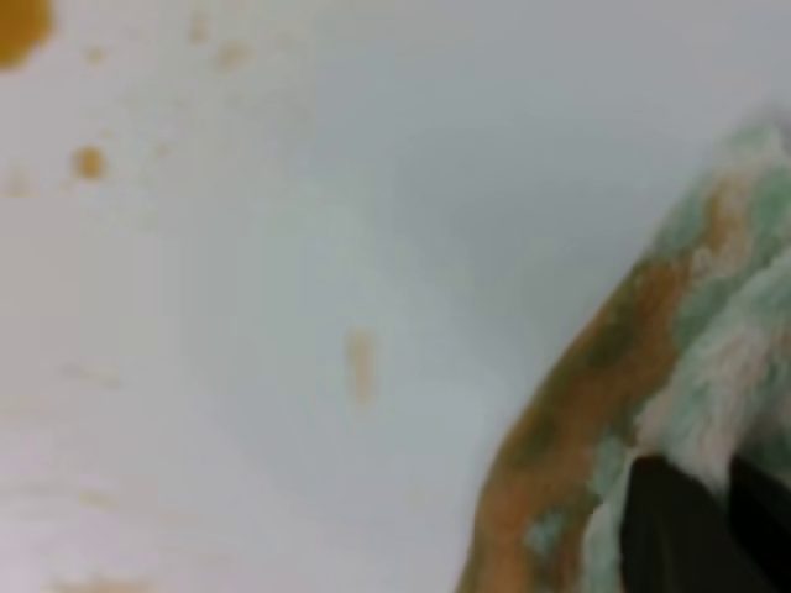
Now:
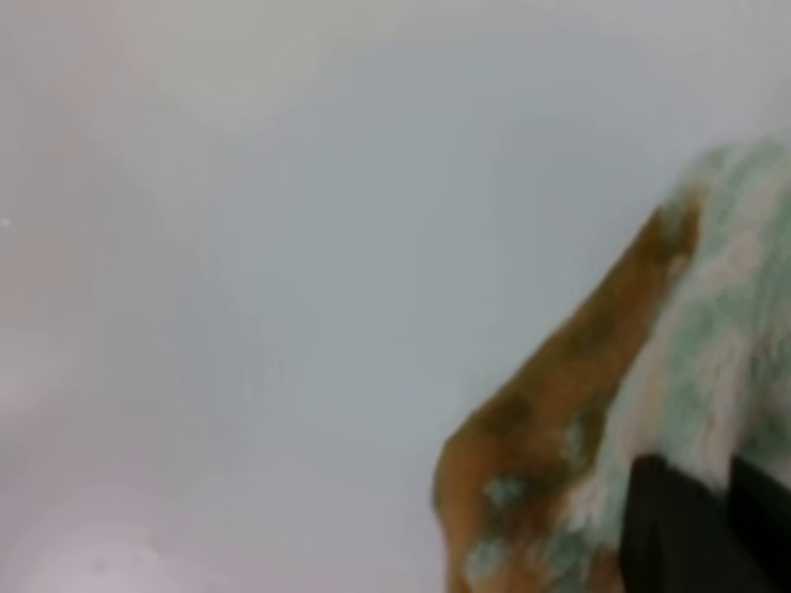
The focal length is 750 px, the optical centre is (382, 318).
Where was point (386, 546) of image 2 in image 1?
out of view
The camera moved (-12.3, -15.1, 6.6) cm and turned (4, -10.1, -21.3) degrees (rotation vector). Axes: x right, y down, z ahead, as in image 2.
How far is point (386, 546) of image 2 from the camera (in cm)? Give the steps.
Match in image 1: out of view, so can't triangulate
Estimated depth: about 14.3 cm
